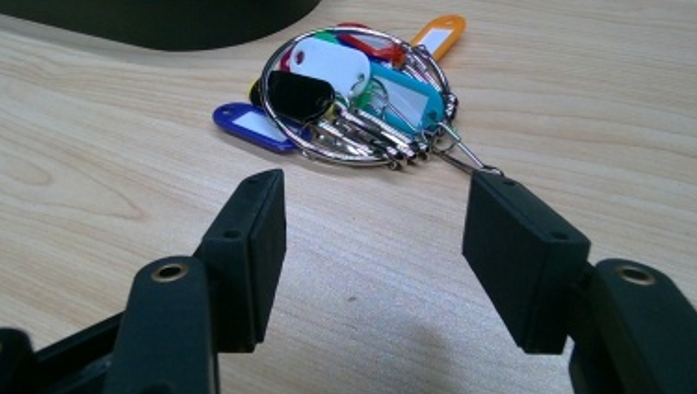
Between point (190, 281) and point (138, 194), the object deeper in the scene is point (138, 194).
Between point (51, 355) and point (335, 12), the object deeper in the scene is point (335, 12).
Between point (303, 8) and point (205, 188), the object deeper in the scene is point (303, 8).
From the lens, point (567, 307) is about 7 cm away.
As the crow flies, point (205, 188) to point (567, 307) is 13 cm.
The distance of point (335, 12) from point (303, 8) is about 2 cm.
